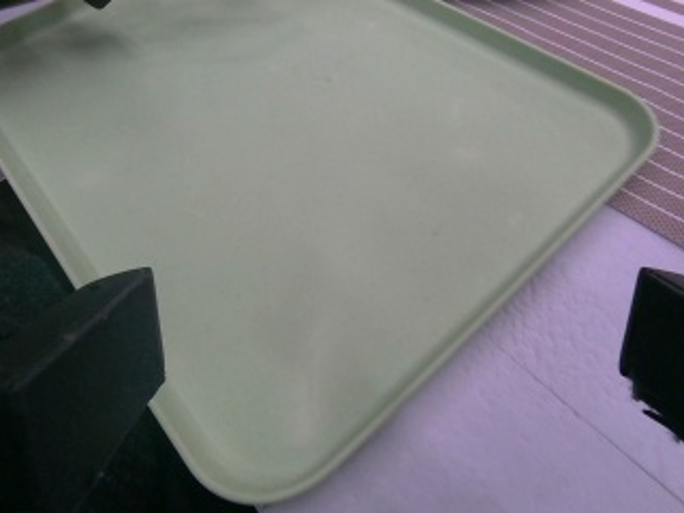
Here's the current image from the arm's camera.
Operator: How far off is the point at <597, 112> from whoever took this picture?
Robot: 245 millimetres
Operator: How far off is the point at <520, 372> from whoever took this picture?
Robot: 181 millimetres
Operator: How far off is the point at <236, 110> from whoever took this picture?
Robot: 277 millimetres
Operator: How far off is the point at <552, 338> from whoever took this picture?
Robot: 187 millimetres
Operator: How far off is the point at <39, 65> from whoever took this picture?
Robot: 321 millimetres
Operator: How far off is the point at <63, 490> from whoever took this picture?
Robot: 60 millimetres
